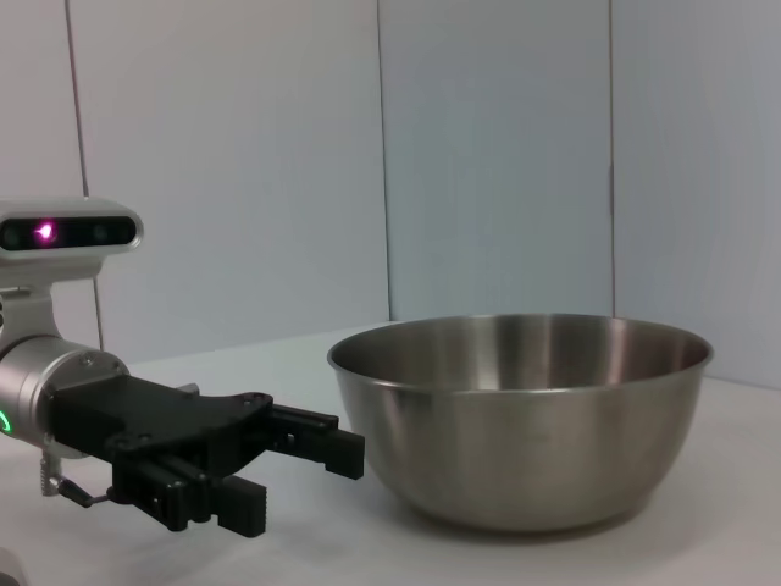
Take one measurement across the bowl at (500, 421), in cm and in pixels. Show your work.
True span ≈ 18.2 cm
Opposite edges: (353, 426), (691, 420)
Apparent span = √((691 - 353)² + (426 - 420)²) = 338 px
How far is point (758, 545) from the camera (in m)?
0.37
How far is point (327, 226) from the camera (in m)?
1.02
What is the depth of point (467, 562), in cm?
37.5
